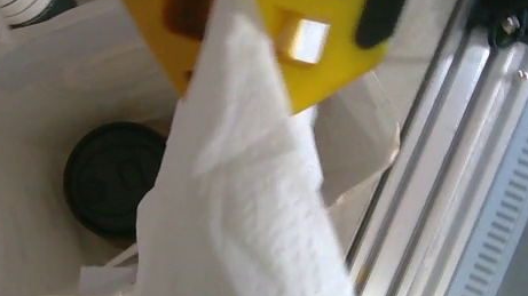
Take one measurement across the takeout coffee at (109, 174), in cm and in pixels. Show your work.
Real size ≈ 8.3 cm
Edge pixels: (90, 230), (128, 122)
Apparent size = √((128 - 90)² + (230 - 122)²) = 114 px
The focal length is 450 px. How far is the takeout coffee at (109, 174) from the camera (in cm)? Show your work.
Depth = focal length · real size / apparent size = 450 · 8.3 / 114 = 32.8 cm
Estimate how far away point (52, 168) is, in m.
0.353
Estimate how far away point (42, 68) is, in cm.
25.1
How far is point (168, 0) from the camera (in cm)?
8.3
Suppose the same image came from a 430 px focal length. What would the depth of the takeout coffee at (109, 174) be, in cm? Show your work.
Depth = focal length · real size / apparent size = 430 · 8.3 / 114 = 31.3 cm
